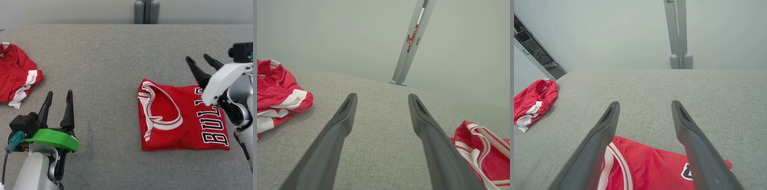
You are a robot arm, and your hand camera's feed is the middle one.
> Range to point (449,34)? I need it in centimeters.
63.8 cm
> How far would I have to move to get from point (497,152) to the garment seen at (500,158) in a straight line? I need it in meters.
0.013 m
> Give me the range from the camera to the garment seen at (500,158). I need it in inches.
8.8 in
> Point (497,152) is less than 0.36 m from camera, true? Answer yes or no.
yes
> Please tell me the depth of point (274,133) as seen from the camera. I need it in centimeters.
19.0 cm
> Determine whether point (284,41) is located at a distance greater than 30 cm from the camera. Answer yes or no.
yes
